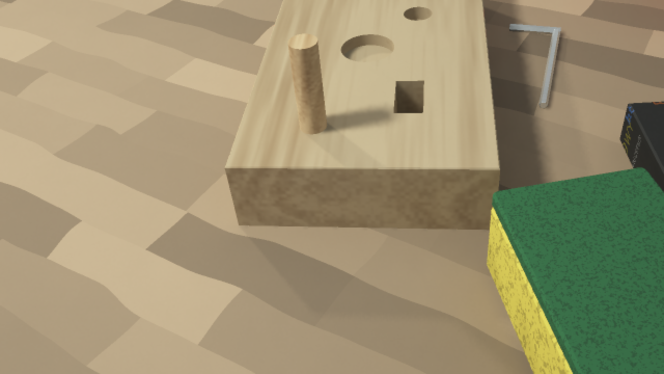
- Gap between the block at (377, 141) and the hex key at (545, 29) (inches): 0.7
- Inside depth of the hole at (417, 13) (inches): 0.3
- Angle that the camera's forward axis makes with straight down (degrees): 49
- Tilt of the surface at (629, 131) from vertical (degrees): 0
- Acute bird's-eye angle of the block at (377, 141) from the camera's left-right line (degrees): 84
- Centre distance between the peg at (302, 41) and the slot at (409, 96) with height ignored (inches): 1.8
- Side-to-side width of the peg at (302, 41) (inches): 0.5
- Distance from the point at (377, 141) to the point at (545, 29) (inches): 6.7
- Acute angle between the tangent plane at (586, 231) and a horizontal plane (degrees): 0
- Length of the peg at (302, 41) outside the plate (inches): 1.6
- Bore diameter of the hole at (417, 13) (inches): 0.6
